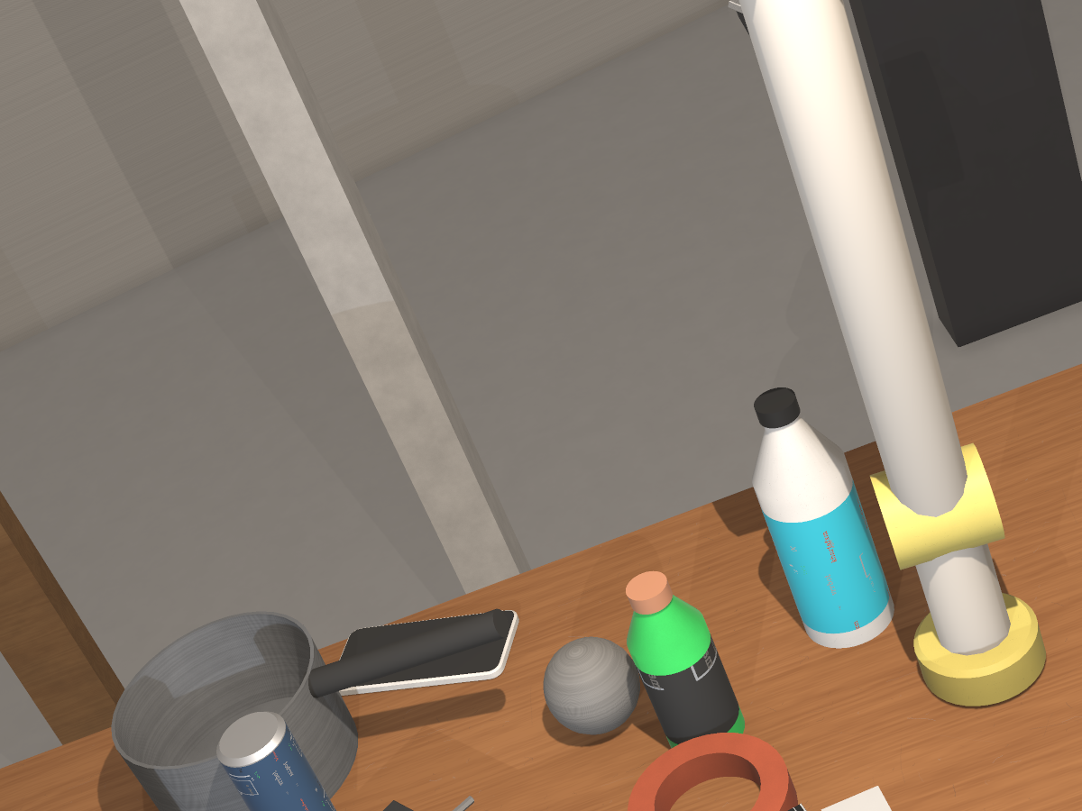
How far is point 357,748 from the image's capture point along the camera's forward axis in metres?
1.54

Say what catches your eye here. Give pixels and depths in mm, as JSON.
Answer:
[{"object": "ball", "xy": [591, 686], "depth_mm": 1414}]

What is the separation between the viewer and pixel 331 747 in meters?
1.50

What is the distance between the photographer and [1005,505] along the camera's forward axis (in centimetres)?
150.9

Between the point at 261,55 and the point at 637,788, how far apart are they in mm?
1304

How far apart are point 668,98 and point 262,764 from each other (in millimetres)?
3332

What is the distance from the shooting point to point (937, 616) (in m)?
1.34

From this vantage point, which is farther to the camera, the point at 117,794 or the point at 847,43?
the point at 117,794

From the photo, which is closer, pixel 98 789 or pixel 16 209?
pixel 98 789

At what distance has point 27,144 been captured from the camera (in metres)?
4.46

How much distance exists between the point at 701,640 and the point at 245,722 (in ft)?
1.08

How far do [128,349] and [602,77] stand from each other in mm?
1312

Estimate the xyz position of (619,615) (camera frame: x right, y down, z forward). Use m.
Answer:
(0.063, 0.168, 1.562)

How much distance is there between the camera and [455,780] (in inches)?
57.92

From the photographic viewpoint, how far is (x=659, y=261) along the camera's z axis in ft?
12.85

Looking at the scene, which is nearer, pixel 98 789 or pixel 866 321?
pixel 866 321

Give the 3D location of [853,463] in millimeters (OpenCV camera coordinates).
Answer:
(259, 48, 1618)

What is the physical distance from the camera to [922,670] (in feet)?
4.48
